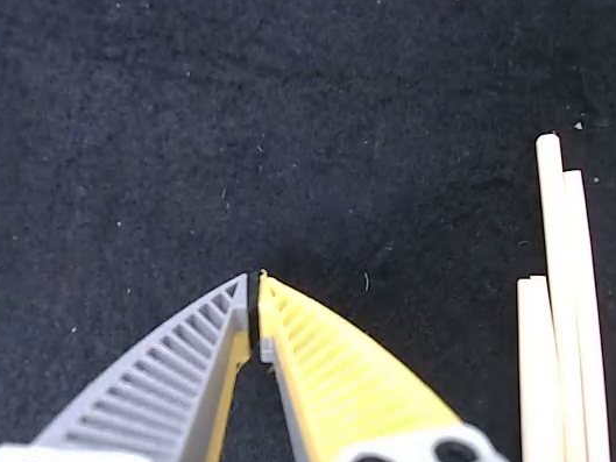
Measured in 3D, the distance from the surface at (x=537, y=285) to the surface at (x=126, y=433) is eleven centimetres.
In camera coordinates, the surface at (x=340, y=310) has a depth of fourteen centimetres.
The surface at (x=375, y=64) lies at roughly fourteen centimetres from the camera.
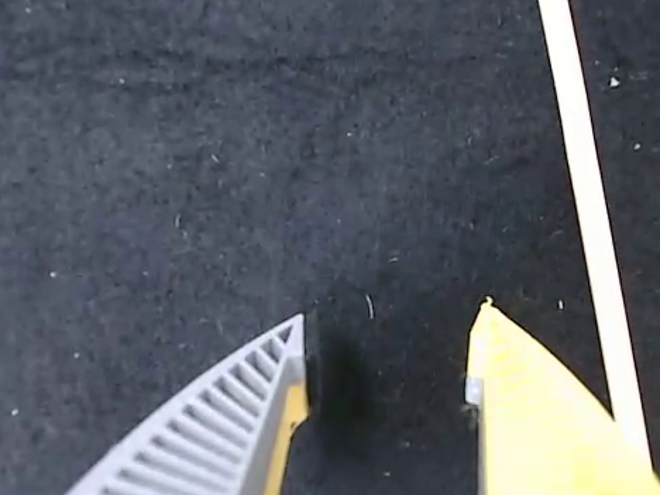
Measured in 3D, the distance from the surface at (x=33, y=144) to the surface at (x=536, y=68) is eleven centimetres.
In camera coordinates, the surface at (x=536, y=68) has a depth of fourteen centimetres.
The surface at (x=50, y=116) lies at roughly fourteen centimetres from the camera.
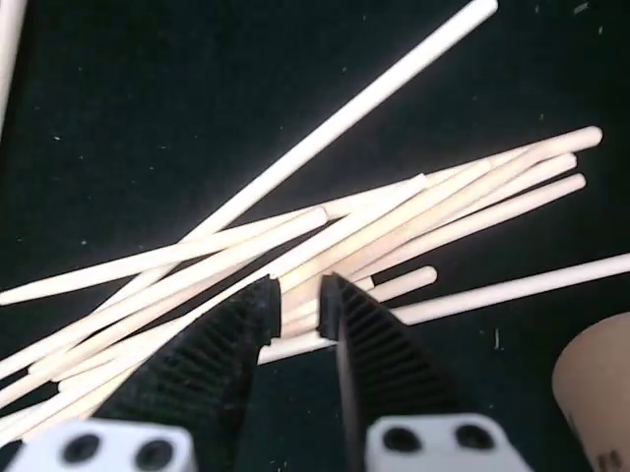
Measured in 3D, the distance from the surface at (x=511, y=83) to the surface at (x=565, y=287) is seven centimetres.
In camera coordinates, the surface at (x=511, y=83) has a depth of thirteen centimetres.
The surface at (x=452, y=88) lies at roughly thirteen centimetres from the camera.
